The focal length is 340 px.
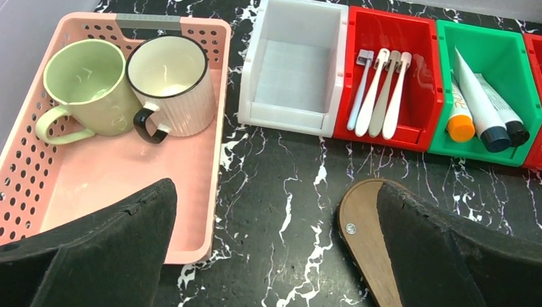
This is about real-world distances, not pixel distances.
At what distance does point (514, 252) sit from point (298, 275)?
0.32m

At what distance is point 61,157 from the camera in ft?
1.35

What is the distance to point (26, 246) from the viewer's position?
7.6cm

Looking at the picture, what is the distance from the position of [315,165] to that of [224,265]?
16.2cm

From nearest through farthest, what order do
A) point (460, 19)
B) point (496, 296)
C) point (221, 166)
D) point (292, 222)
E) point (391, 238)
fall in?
point (496, 296) < point (391, 238) < point (292, 222) < point (221, 166) < point (460, 19)

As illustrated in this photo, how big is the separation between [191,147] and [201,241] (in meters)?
0.12

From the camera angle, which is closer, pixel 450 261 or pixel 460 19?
pixel 450 261

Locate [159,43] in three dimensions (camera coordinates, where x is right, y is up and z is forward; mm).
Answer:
(-126, 125, 383)

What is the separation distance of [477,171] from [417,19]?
218 millimetres

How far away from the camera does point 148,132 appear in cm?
36.4

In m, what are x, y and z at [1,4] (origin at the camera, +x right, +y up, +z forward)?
(-0.305, 0.169, 0.384)

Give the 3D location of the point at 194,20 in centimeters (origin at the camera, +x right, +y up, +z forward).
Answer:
(-9.7, 16.7, 42.4)

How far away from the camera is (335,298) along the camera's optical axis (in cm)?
36.0

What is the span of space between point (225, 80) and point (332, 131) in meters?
0.14

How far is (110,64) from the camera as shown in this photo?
399 millimetres

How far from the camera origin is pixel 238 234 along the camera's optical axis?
38.7cm

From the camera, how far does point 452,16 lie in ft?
1.87

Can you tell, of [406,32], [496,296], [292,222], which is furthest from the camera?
[406,32]

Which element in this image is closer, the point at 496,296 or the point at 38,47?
the point at 496,296

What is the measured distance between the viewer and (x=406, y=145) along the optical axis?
1.354 feet

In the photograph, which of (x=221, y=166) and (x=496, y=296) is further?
(x=221, y=166)

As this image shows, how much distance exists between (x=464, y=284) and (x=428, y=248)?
0.062 feet

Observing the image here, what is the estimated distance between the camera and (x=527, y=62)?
419 mm
